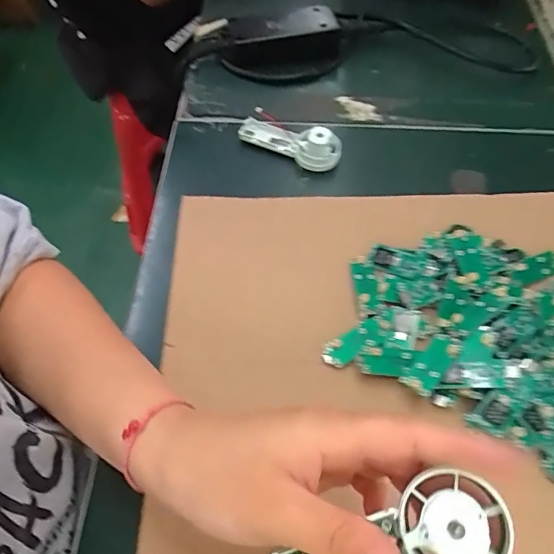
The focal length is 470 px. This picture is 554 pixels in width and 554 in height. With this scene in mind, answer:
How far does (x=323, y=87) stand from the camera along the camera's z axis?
0.475 m

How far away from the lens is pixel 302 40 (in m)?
0.480

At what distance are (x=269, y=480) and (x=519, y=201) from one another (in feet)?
1.090

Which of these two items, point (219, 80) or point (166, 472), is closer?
point (166, 472)

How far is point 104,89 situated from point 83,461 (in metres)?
0.730

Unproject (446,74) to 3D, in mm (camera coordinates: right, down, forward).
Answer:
(165, -198, 459)

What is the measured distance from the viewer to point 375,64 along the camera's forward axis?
48.3 centimetres

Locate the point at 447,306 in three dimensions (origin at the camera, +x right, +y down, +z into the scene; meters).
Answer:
(0.123, 0.021, 0.338)

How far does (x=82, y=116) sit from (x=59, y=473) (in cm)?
156.4

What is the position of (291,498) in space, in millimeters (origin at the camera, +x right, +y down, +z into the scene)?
(5, 84, 178)

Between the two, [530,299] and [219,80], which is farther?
[219,80]

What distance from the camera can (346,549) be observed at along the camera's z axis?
168 mm

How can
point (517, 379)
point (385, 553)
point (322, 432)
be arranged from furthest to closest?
point (517, 379)
point (322, 432)
point (385, 553)

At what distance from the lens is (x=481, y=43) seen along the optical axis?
52.9 cm

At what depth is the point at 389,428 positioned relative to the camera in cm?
18.2

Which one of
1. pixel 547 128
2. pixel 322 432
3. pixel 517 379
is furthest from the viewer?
pixel 547 128

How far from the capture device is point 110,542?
29.6 cm

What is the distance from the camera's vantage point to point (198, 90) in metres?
0.469

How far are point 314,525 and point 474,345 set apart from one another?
0.188 meters

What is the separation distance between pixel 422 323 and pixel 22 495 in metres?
0.264

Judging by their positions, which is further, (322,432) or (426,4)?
(426,4)

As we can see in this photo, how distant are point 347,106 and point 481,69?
0.478 ft

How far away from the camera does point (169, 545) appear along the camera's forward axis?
26.1 centimetres
